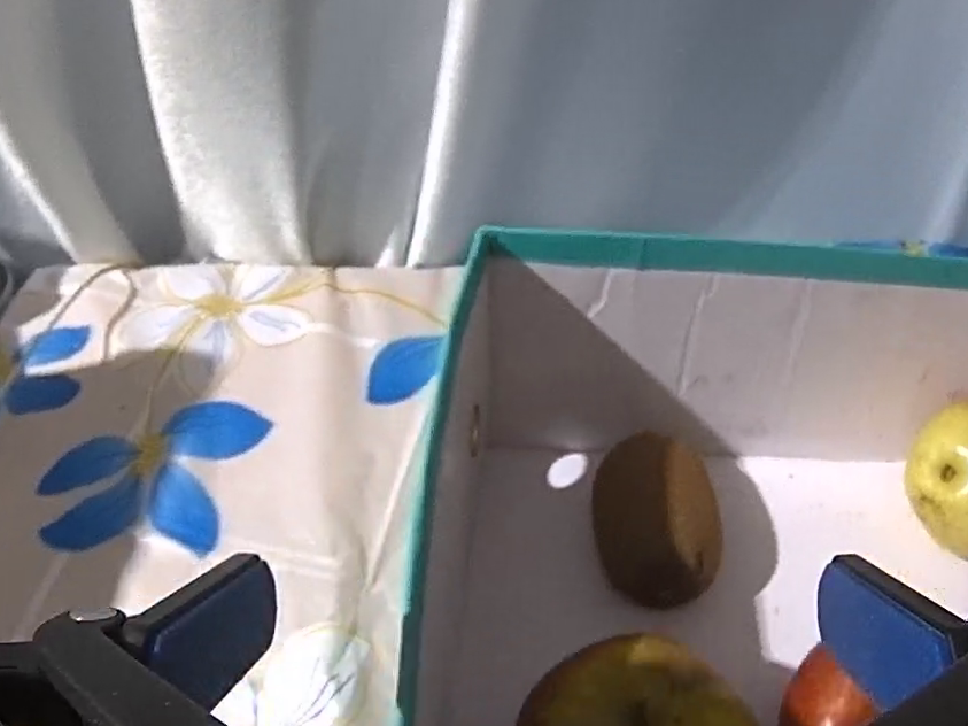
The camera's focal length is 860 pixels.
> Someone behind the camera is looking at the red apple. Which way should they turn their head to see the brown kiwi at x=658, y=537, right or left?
Left
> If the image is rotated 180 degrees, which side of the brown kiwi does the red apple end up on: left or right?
Left
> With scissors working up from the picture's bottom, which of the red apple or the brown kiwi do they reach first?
The red apple
